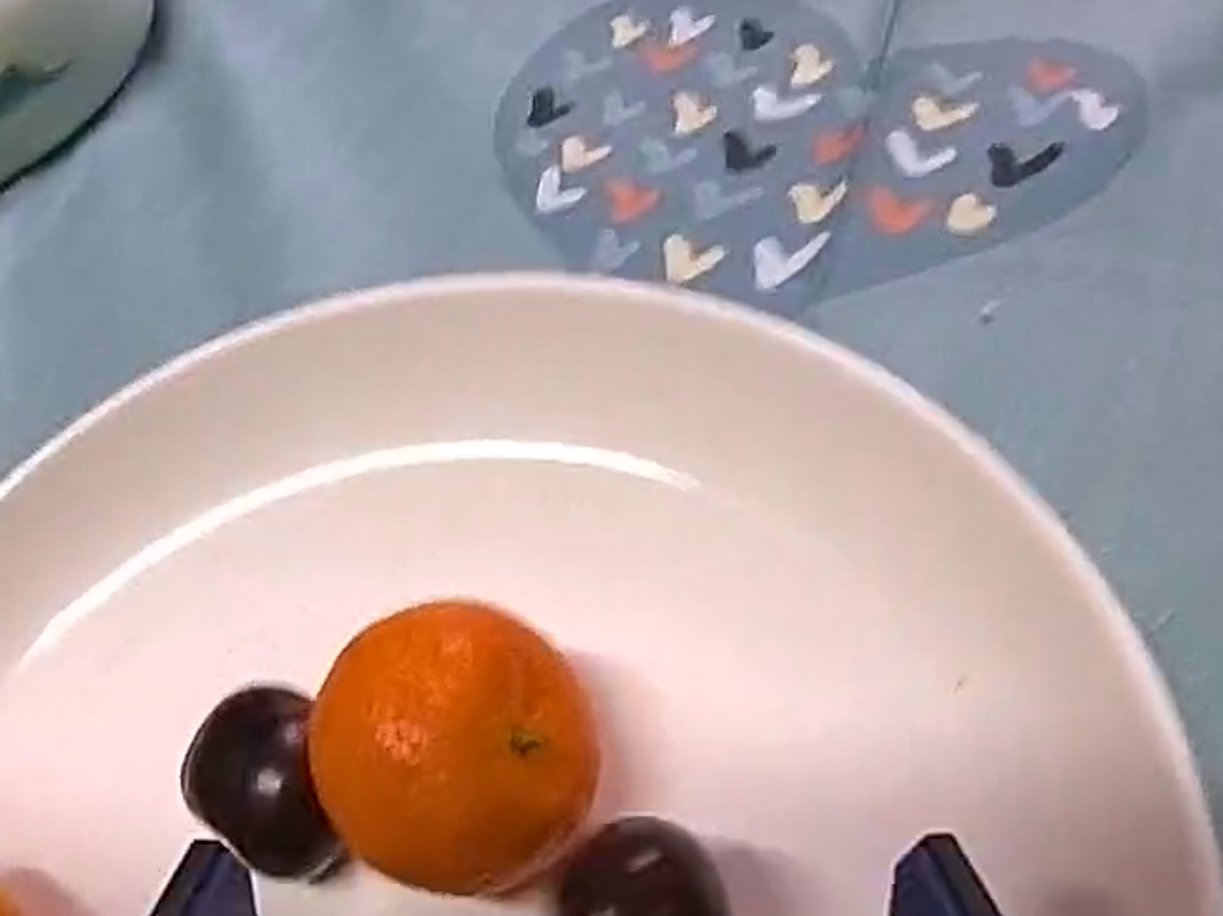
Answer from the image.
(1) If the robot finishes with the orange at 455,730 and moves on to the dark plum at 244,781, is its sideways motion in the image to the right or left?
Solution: left
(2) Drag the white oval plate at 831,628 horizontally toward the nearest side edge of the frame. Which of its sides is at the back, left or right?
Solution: left
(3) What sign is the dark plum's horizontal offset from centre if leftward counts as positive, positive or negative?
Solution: positive
